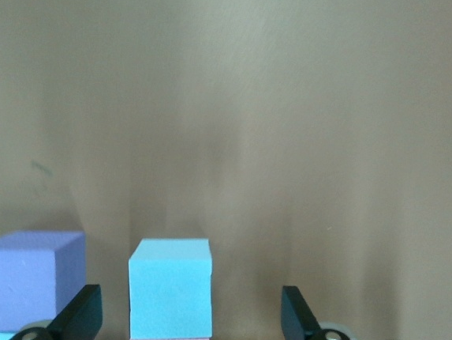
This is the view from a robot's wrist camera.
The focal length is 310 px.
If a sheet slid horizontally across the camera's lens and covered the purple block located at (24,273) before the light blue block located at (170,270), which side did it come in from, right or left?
left
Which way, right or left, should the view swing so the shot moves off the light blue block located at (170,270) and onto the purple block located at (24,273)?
left
